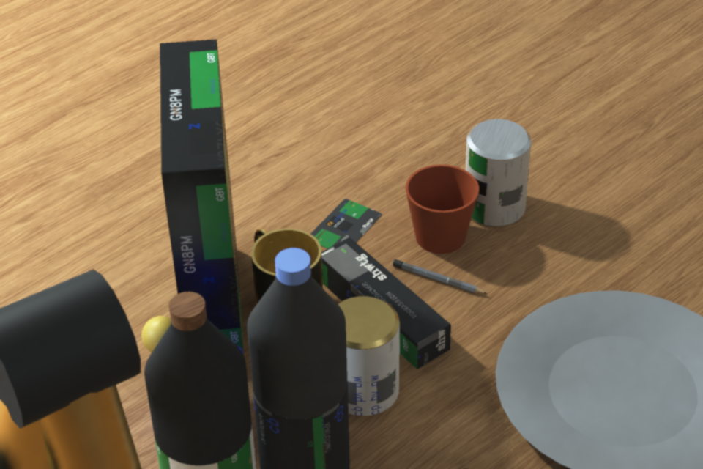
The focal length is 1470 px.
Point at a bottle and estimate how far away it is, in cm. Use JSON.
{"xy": [198, 393], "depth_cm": 123.9}
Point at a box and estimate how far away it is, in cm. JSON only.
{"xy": [376, 281], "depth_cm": 162.4}
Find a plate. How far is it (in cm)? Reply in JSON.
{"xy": [607, 382], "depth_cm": 155.9}
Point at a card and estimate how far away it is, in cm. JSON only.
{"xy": [345, 223], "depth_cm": 175.5}
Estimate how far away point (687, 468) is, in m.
1.46
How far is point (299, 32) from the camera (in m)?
2.05
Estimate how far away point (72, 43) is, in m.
2.04
